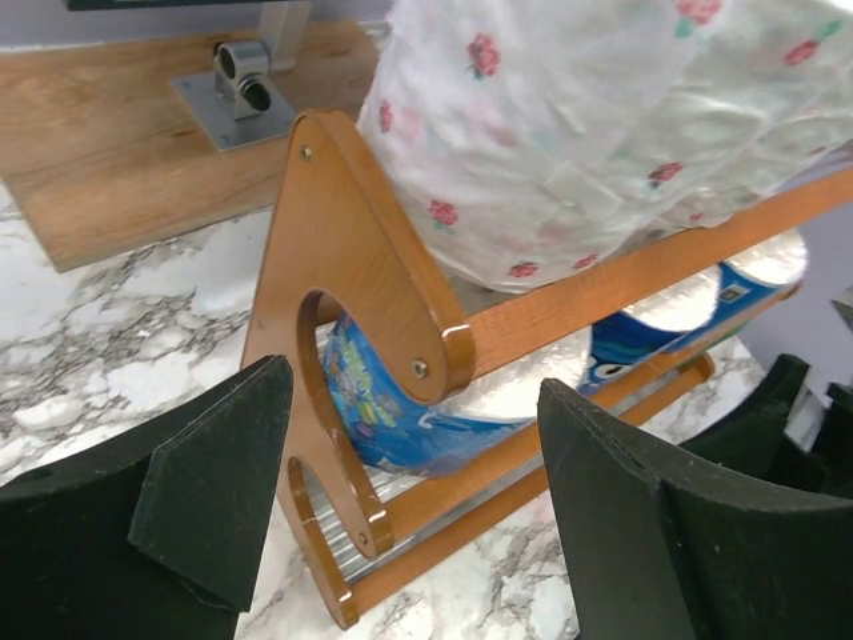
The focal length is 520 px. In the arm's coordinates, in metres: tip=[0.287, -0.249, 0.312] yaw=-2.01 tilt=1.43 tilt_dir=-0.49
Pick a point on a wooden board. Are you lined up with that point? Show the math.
Wooden board: pixel (111, 170)
Going straight down, the gripper lands at: (274, 543)
Offset right in the image ≈ -0.188 m
Offset up in the image ≈ 0.290 m
Image right, in the arm's axes = (cos(yaw), sin(yaw)) = (cos(-2.01), sin(-2.01)) = (-0.425, -0.905)
Image up, in the arm's axes = (-sin(yaw), cos(yaw)) = (0.905, -0.425)
Move = offset right × image right + offset up × image up = -0.188 × (-0.425, -0.905) + 0.290 × (0.905, -0.425) = (0.342, 0.047) m
Goal = tip + move = (0.287, -0.249) + (0.342, 0.047) = (0.629, -0.202) m
Distance to move = √(0.342² + 0.047²) = 0.345 m
Lined up (within 0.02 m)? 0.345 ≥ 0.02, so no
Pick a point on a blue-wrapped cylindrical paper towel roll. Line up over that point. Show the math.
Blue-wrapped cylindrical paper towel roll: pixel (397, 434)
Going straight down, the gripper lands at: (274, 543)
Offset right in the image ≈ 0.023 m
Offset up in the image ≈ 0.016 m
Image right, in the arm's axes = (cos(yaw), sin(yaw)) = (cos(-2.01), sin(-2.01)) = (-0.425, -0.905)
Image up, in the arm's axes = (-sin(yaw), cos(yaw)) = (0.905, -0.425)
Move = offset right × image right + offset up × image up = 0.023 × (-0.425, -0.905) + 0.016 × (0.905, -0.425) = (0.005, -0.028) m
Goal = tip + move = (0.287, -0.249) + (0.005, -0.028) = (0.292, -0.277) m
Distance to move = √(0.005² + (-0.028)²) = 0.028 m
Lined up already (within 0.02 m)? 0.028 ≥ 0.02, so no
